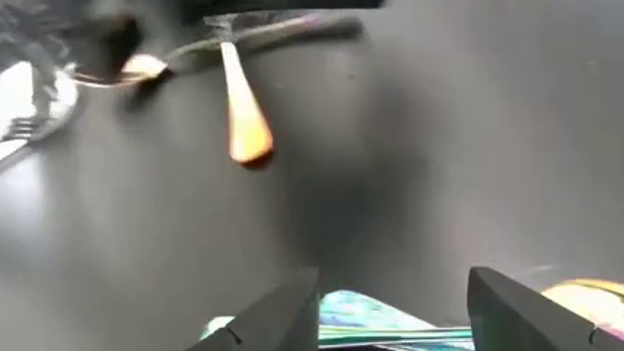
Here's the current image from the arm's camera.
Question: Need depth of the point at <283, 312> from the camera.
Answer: It's about 8.0 centimeters away.

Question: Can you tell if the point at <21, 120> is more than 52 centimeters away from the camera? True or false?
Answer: false

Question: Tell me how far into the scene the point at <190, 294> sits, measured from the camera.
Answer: Around 21.9 centimeters.

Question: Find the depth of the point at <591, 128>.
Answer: The camera is 18.9 centimeters from the point at <591, 128>.

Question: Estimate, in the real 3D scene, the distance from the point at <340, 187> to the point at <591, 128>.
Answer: About 11.0 centimeters, straight-line.

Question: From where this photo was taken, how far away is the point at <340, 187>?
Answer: Roughly 22.3 centimeters from the viewpoint.

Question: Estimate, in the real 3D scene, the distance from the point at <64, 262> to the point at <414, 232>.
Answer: 19.3 centimeters

